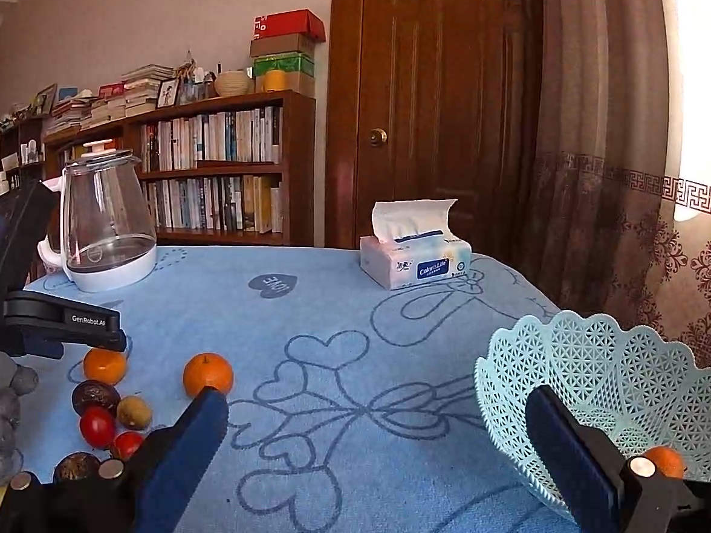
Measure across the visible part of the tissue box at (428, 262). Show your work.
Actual size ≈ 15.0 cm
Endpoints: (360, 263), (470, 262)
Size in pixels = √((470 − 360)² + (263 − 262)²) = 110 px
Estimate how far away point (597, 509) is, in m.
0.06
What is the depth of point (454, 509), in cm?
17.9
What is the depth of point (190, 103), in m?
1.18
